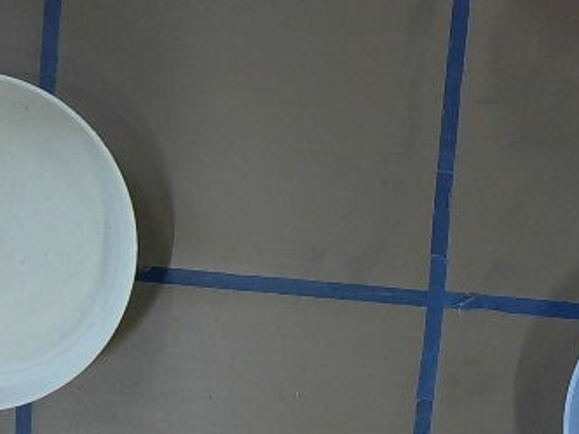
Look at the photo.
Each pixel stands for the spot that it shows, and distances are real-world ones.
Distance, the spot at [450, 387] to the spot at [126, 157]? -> approx 242 millimeters
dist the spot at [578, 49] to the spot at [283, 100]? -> The distance is about 177 millimeters.
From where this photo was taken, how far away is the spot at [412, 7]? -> Depth: 480 millimeters.
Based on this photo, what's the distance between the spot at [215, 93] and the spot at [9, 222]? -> Best guess: 148 millimeters.
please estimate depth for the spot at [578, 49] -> Roughly 469 millimeters from the viewpoint.
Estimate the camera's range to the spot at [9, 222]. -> Its depth is about 508 millimeters.
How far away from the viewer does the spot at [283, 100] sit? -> Looks like 491 millimeters.
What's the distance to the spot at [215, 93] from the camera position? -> 496 millimeters, roughly.
